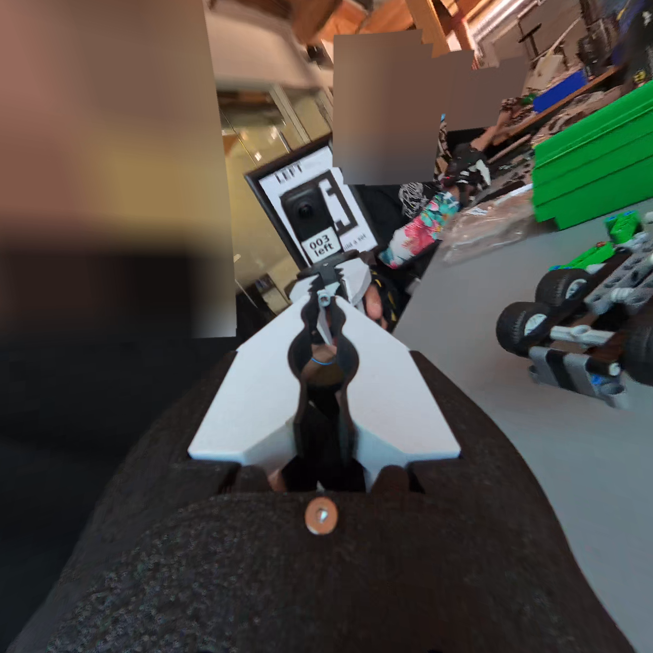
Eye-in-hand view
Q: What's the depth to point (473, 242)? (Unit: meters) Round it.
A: Point (473, 242) sits about 0.52 m away.
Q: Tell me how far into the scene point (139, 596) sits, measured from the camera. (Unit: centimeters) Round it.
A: Its depth is about 4 cm.
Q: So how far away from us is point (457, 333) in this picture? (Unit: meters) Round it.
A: 0.34 m from the camera.
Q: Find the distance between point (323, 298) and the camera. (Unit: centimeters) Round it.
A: Estimated at 14 cm.
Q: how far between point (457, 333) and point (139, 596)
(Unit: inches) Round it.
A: Roughly 14 in in a straight line.
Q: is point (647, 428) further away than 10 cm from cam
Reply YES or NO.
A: YES
